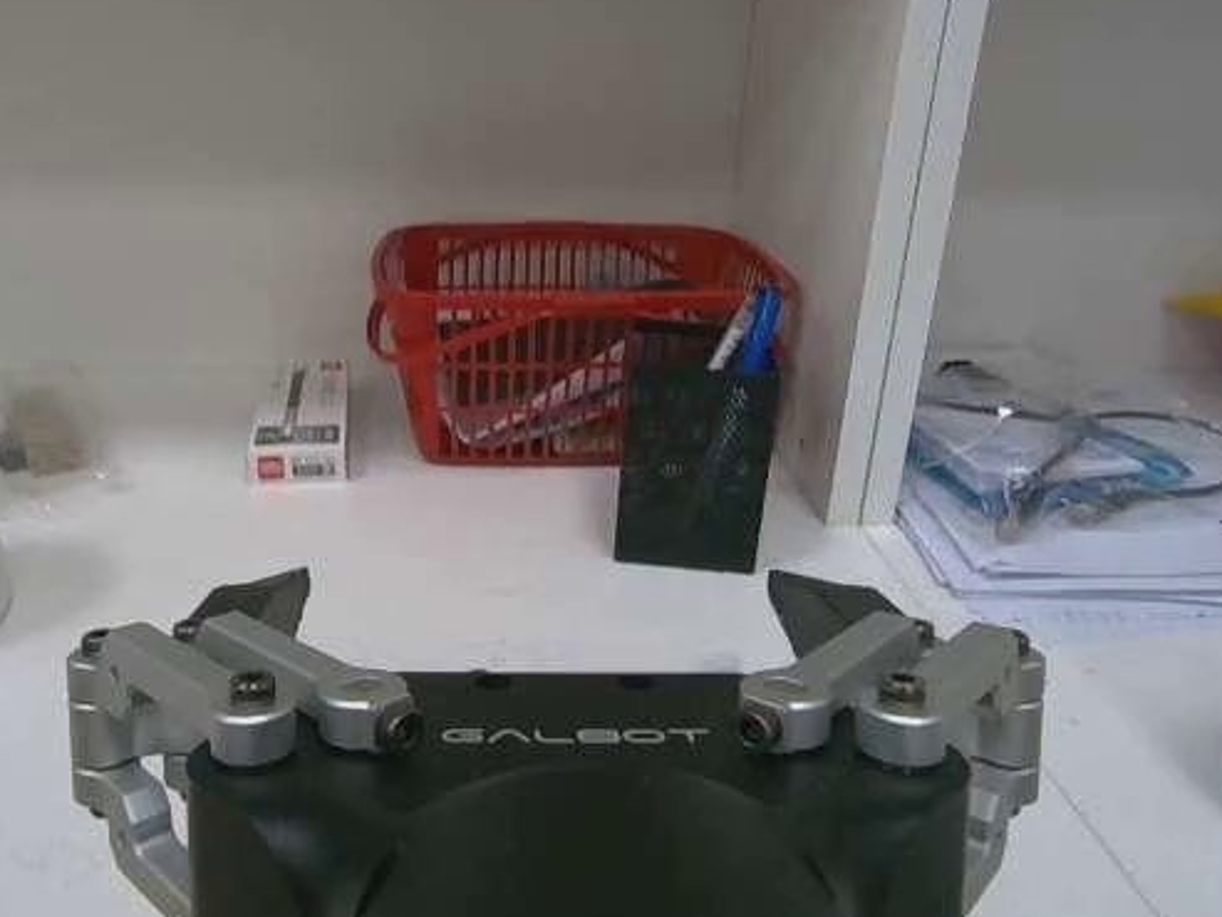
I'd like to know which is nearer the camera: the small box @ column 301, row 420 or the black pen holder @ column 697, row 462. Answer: The black pen holder.
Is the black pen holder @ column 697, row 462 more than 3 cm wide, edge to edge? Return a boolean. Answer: True
